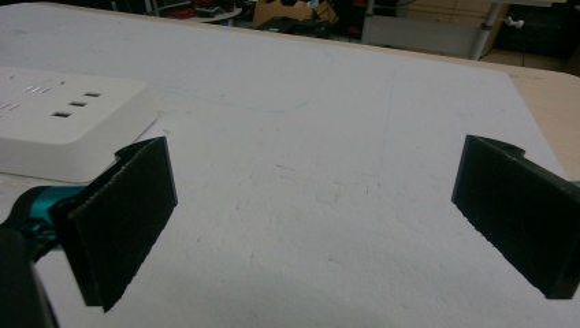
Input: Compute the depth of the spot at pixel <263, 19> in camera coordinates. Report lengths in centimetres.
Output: 224.2 cm or so.
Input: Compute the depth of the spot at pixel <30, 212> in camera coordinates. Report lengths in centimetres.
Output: 6.2 cm or so.
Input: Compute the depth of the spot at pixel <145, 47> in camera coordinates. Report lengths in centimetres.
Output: 37.2 cm or so.
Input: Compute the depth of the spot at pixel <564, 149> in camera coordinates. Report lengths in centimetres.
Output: 22.6 cm or so.
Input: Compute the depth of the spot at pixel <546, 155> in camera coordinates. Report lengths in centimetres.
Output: 21.8 cm or so.
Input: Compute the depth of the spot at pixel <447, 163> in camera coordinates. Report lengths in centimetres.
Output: 20.6 cm or so.
